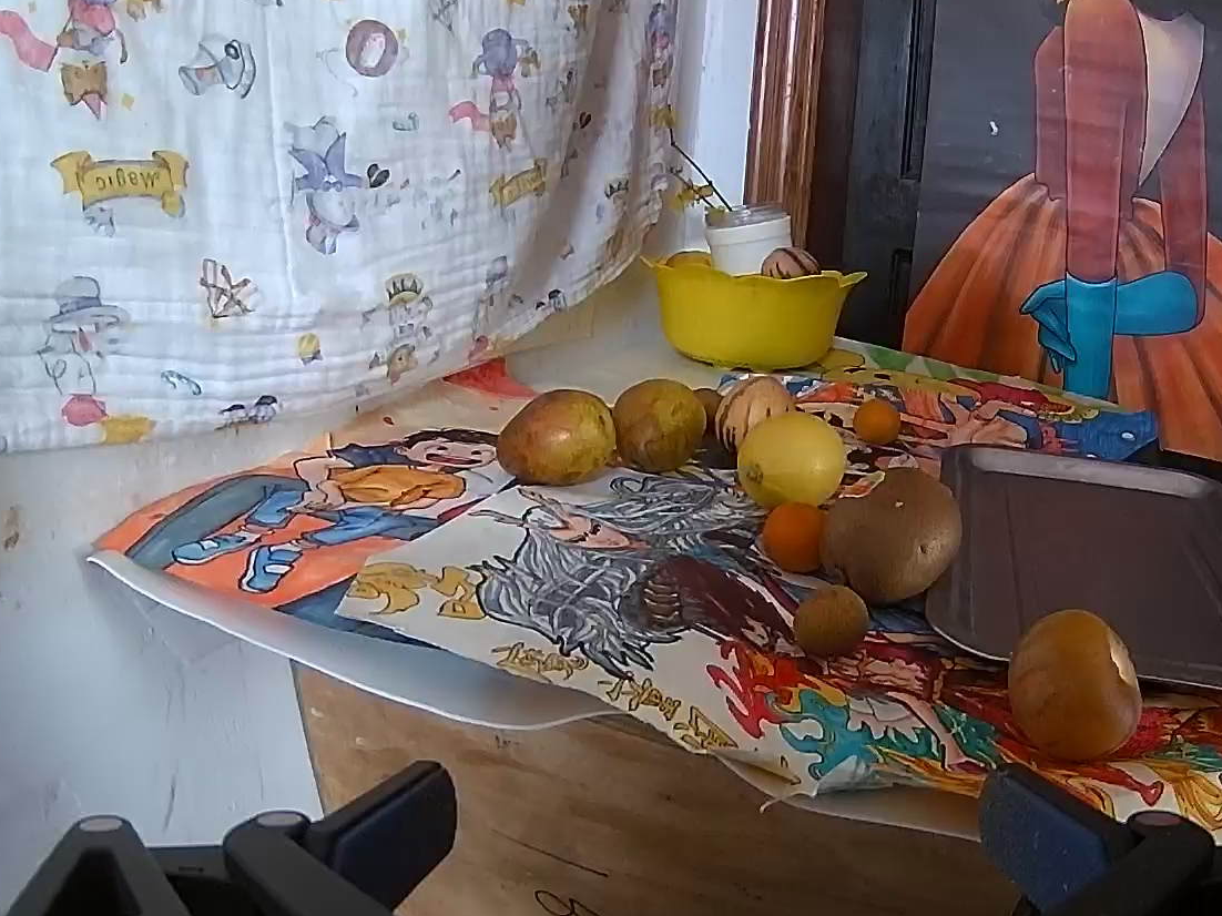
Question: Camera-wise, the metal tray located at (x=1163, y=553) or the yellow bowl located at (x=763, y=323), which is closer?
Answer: the metal tray

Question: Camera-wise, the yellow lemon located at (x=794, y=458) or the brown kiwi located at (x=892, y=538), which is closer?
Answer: the brown kiwi

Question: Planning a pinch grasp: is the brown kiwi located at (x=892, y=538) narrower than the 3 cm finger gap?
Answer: nope

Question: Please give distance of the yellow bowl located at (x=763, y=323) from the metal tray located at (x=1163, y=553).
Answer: approx. 42.8 cm

